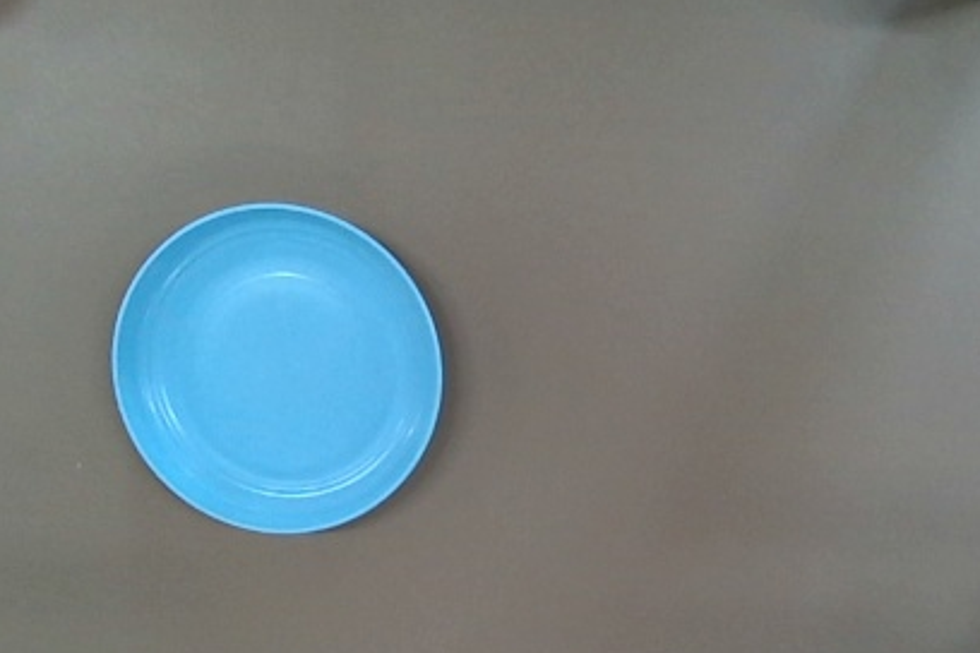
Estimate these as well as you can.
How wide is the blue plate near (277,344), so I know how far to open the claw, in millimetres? Around 198 mm across.
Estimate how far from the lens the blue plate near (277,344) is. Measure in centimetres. Roughly 57.5 cm.
